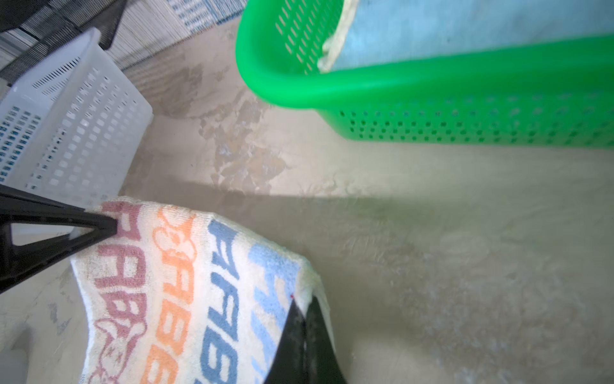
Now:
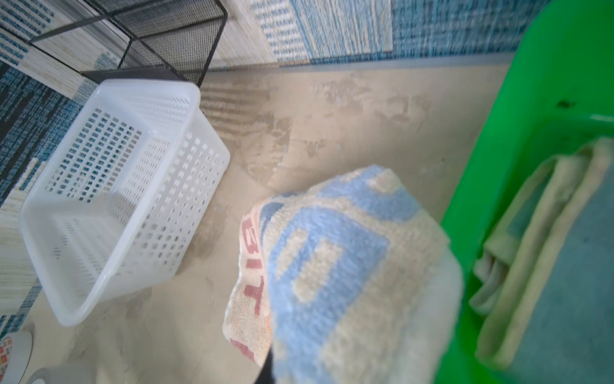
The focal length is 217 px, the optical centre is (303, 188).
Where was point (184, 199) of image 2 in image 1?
[102, 138]
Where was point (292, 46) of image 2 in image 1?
[198, 13]
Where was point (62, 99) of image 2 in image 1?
out of view
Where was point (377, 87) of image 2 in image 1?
hidden
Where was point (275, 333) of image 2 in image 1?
moved
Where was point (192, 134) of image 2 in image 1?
[98, 70]
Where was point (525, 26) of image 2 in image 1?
out of view
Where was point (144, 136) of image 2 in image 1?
[74, 132]
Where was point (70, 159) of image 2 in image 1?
out of view
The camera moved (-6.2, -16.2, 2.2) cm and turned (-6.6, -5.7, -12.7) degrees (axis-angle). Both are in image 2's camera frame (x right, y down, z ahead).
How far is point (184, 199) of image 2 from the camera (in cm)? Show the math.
Same point in image 1: (102, 138)
Lens distortion: small
Without the rotation = (102, 138) rotated by (6.6, 5.7, 12.7) degrees = (149, 76)
Parallax in y = 76 - 199 = -123 px
Pixels from centre = 76 - 188 = -112 px
Depth = (focal length * move down - pixels from centre * move ahead) / parallax = (217 * (-16.2) - (-112) * 2.2) / (-123) = (-3515.4 - (-246.4)) / (-123) = -3269 / (-123) = 26.6 cm
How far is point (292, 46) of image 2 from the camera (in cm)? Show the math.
Same point in image 1: (198, 13)
Lens distortion: small, but non-square pixels can throw off triangulation
Estimated depth ≈ 34.9 cm
